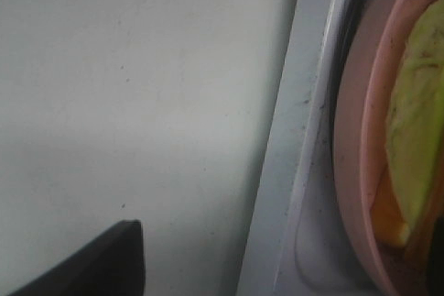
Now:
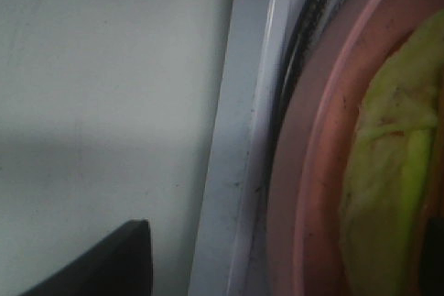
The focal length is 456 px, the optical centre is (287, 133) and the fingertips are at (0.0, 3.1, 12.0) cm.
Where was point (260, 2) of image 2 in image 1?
out of view
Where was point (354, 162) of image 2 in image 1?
[400, 84]
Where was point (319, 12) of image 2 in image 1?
out of view
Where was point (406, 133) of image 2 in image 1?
[439, 66]
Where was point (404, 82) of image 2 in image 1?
[440, 26]
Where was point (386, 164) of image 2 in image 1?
[423, 89]
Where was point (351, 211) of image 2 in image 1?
[395, 122]
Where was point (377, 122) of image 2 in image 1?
[419, 55]
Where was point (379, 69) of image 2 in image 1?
[422, 14]
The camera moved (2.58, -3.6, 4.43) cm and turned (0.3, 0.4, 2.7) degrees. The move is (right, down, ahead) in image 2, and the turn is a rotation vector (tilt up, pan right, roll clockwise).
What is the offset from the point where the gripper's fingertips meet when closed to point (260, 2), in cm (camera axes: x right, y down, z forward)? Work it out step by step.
In image 1: out of view, so can't triangulate
Estimated depth ≈ 16.7 cm
Right of the camera = (x − centre x) × depth / focal length = (260 − 287) × 16.7 / 456 = -1.0 cm
Down from the camera = (y − centre y) × depth / focal length = (2 − 133) × 16.7 / 456 = -4.8 cm
Offset = (right, down, depth) − fingertips = (-1.0, -4.8, 16.7) − (0.0, 3.1, 12.0) = (-1.0, -7.9, 4.7) cm
Would closing now pinch that exact spot? no
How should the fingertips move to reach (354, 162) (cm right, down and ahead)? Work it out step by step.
In image 1: (400, 84)
Lens distortion: small
With the camera's turn undone = (400, 84) rotated by (-0.3, -0.4, -2.7) degrees = (394, 81)
Shift in y = 81 − 162 = -81 px
Pixels from centre = 81 − 133 = -52 px
Depth = (focal length × move down − pixels from centre × move ahead) / shift = (456 × (-3.6) − (-52) × 4.43) / (-81) = (-1641.6 − (-230.36)) / (-81) = -1411.24 / (-81) = 17.4 cm
Right of the camera = (x − centre x) × depth / focal length = (354 − 287) × 17.4 / 456 = 2.6 cm
Down from the camera = (y − centre y) × depth / focal length = (162 − 133) × 17.4 / 456 = 1.1 cm
Offset = (right, down, depth) − fingertips = (2.6, 1.1, 17.4) − (0.0, 3.1, 12.0) = (2.6, -2.0, 5.4) cm
Would closing now pinch that exact spot? no
